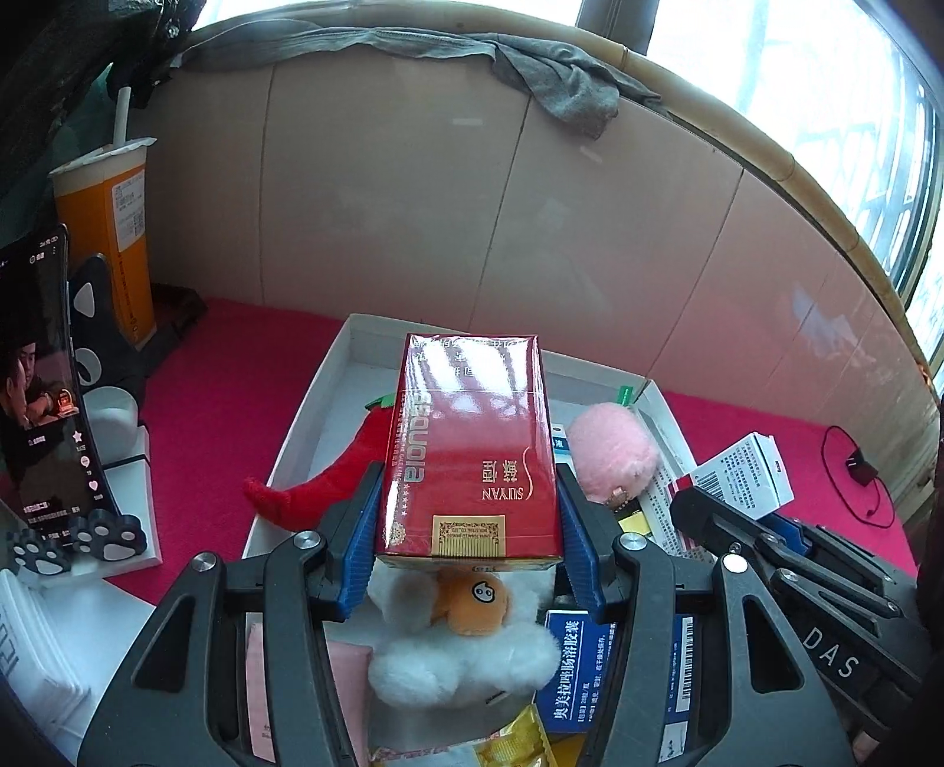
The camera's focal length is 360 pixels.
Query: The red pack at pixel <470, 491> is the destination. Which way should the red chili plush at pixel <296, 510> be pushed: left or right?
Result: right
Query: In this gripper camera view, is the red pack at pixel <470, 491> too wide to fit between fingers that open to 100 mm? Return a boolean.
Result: false
